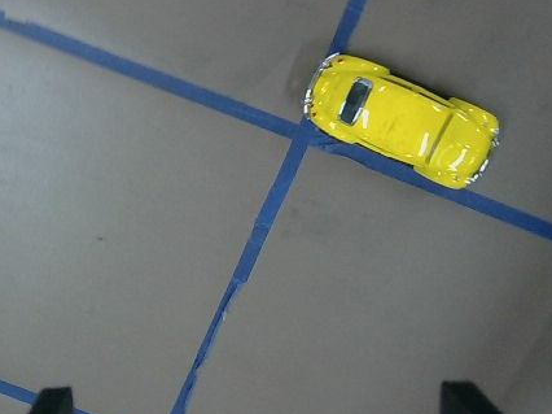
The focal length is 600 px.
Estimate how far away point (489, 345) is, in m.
0.391
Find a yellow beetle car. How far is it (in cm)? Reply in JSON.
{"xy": [363, 105], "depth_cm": 32.9}
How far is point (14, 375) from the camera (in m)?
0.417
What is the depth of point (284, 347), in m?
0.400
